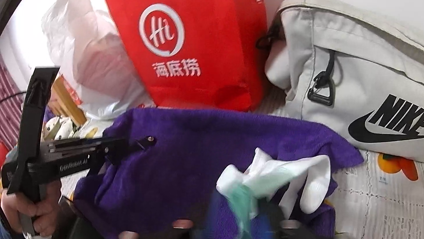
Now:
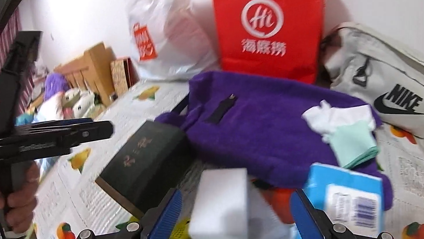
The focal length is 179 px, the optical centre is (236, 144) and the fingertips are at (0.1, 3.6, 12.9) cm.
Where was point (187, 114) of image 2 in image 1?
[104, 172]
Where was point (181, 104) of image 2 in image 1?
[97, 163]
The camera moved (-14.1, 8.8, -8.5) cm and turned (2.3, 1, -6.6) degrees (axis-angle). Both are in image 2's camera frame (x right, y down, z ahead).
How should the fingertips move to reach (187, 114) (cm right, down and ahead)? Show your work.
Match in image 1: (104, 172)
Lens distortion: too large to triangulate
Depth ≈ 32.1 cm
Right of the camera ≈ -9.2 cm
Down from the camera ≈ -5.6 cm
Offset = (right, down, depth) − fingertips = (-9.2, -5.6, 32.1) − (0.1, 3.6, 12.9) = (-9.3, -9.2, 19.2) cm
If I closed now, would that point be between the fingertips? no
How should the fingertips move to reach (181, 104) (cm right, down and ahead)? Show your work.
Match in image 1: (97, 163)
Lens distortion: too large to triangulate
Depth ≈ 31.4 cm
Right of the camera ≈ -10.0 cm
Down from the camera ≈ -7.3 cm
Offset = (right, down, depth) − fingertips = (-10.0, -7.3, 31.4) − (0.1, 3.6, 12.9) = (-10.1, -10.9, 18.5) cm
If I closed now, would that point be between the fingertips? no
